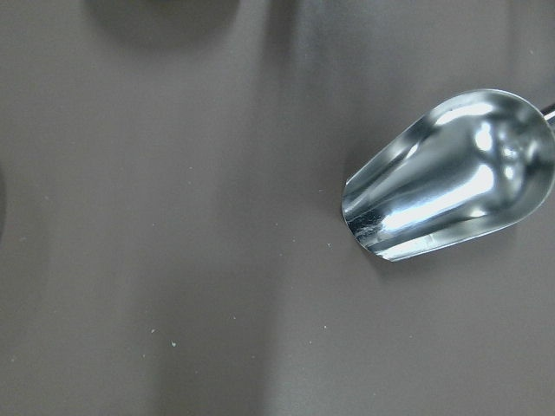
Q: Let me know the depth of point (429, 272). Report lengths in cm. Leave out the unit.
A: 30.9
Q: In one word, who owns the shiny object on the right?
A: Unknown
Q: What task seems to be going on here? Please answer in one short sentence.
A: No task is clearly under way, as the photo just shows an empty metal scoop on a plain grey surface.
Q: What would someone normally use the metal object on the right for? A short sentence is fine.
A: It is normally used for scooping up and moving loose dry goods such as grains, flour or ice.
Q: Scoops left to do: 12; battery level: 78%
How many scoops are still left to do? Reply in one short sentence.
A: There are 12 scoops left to do.
